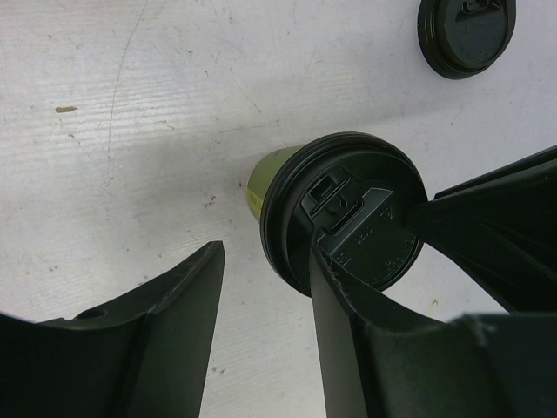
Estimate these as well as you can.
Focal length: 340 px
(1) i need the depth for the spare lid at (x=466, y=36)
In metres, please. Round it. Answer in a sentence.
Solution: Measured from the camera, the spare lid at (x=466, y=36) is 0.29 m away.
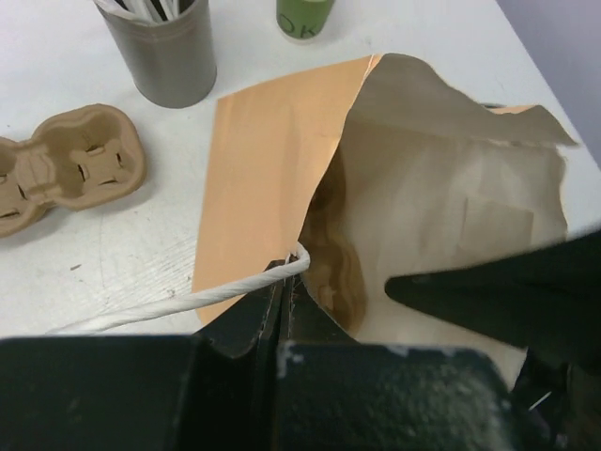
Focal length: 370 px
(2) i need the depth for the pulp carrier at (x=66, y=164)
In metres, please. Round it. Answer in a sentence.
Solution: Measured from the camera, the pulp carrier at (x=66, y=164) is 0.40 m away.
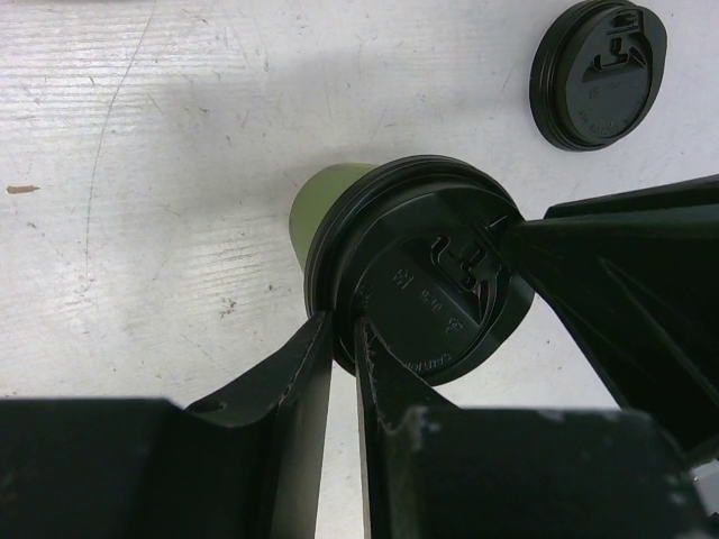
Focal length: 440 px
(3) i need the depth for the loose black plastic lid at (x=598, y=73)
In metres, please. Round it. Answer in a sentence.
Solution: Measured from the camera, the loose black plastic lid at (x=598, y=73) is 0.27 m away.
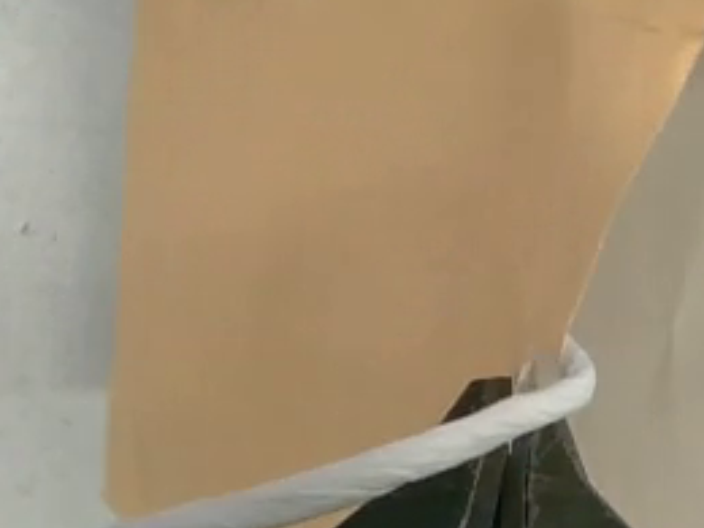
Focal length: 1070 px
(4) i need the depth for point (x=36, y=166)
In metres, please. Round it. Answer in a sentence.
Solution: Measured from the camera, point (x=36, y=166) is 0.45 m away.
